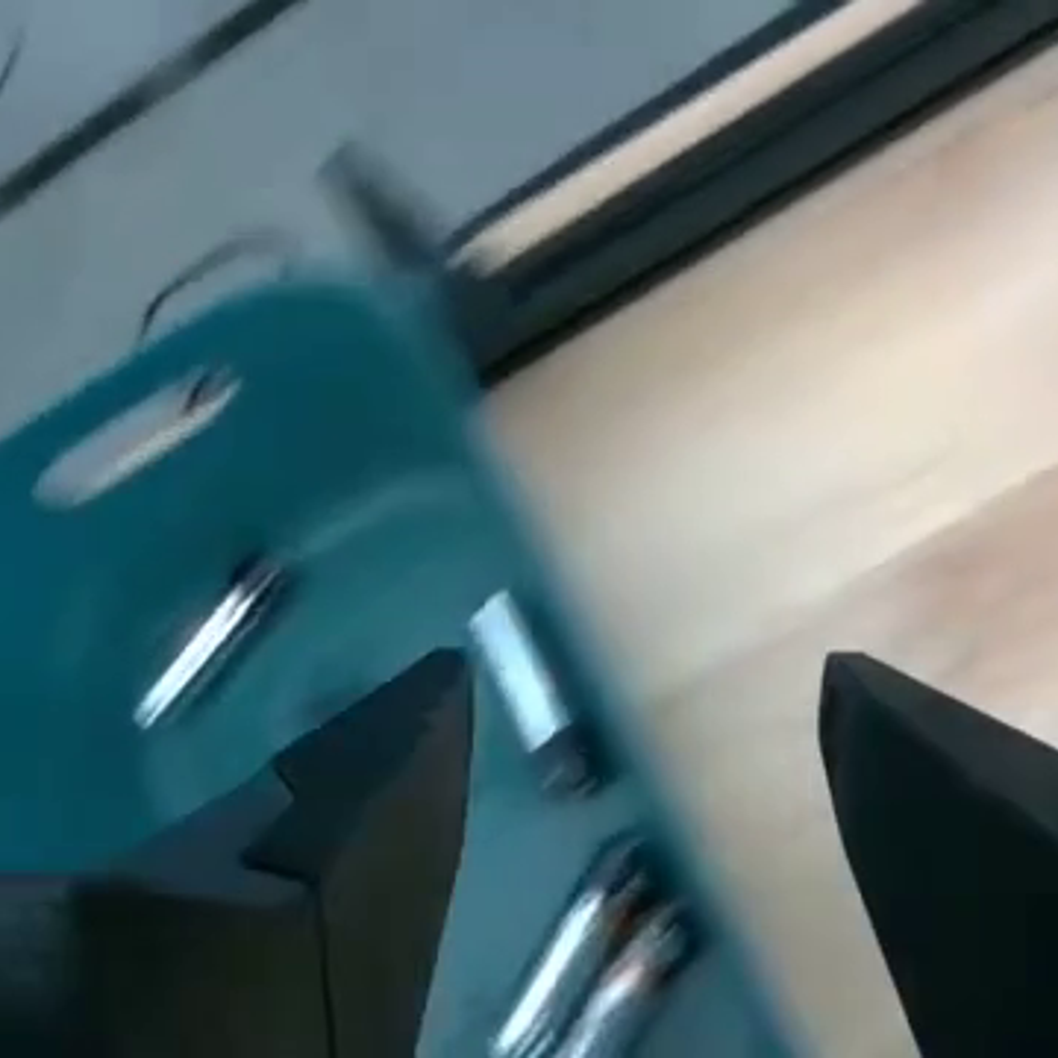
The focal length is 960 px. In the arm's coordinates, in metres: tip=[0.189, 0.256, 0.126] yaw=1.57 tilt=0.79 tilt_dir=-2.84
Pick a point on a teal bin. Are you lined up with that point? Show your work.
Teal bin: at (30, 592)
Spot straight below the gripper: (760, 815)
Error right in the picture ≈ -0.160 m
Error up in the picture ≈ 0.050 m
Picture right, in the arm's axes = (cos(yaw), sin(yaw)) = (cos(1.57), sin(1.57)) = (0.001, 1.000)
Picture up, in the arm's axes = (-sin(yaw), cos(yaw)) = (-1.000, 0.001)
Move = error right × picture right + error up × picture up = -0.160 × (0.001, 1.000) + 0.050 × (-1.000, 0.001) = (-0.050, -0.160) m
Target = tip + move = (0.189, 0.256) + (-0.050, -0.160) = (0.139, 0.096) m
Length of the move = √((-0.050)² + (-0.160)²) = 0.168 m
Lined up (within 0.02 m)? 0.168 ≥ 0.02, so no
